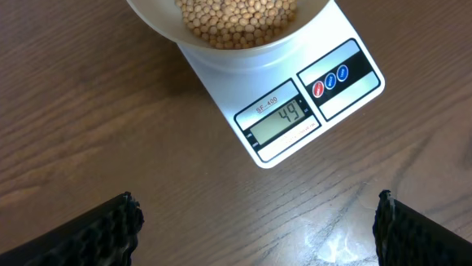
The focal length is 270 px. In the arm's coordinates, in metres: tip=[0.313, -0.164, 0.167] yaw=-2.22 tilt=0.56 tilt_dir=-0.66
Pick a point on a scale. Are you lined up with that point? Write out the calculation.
Scale: pixel (286, 98)
Going straight down, the gripper lands at: (257, 171)
Gap right in the picture ≈ 0.027 m
Gap up in the picture ≈ 0.071 m
Picture right, in the arm's axes = (cos(yaw), sin(yaw)) = (cos(-2.22), sin(-2.22)) = (-0.605, -0.797)
Picture up, in the arm's axes = (-sin(yaw), cos(yaw)) = (0.797, -0.605)
Move = gap right × picture right + gap up × picture up = 0.027 × (-0.605, -0.797) + 0.071 × (0.797, -0.605) = (0.040, -0.064) m
New position = tip + move = (0.313, -0.164) + (0.040, -0.064) = (0.353, -0.228) m
Length of the move = √(0.040² + (-0.064)²) = 0.075 m
Lined up (within 0.02 m)? 0.075 ≥ 0.02, so no
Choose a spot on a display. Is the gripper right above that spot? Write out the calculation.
Display: pixel (287, 115)
Going straight down, the gripper lands at: (257, 171)
Gap right in the picture ≈ 0.029 m
Gap up in the picture ≈ 0.055 m
Picture right, in the arm's axes = (cos(yaw), sin(yaw)) = (cos(-2.22), sin(-2.22)) = (-0.605, -0.797)
Picture up, in the arm's axes = (-sin(yaw), cos(yaw)) = (0.797, -0.605)
Move = gap right × picture right + gap up × picture up = 0.029 × (-0.605, -0.797) + 0.055 × (0.797, -0.605) = (0.026, -0.056) m
New position = tip + move = (0.313, -0.164) + (0.026, -0.056) = (0.339, -0.220) m
Length of the move = √(0.026² + (-0.056)²) = 0.062 m
Lined up (within 0.02 m)? 0.062 ≥ 0.02, so no
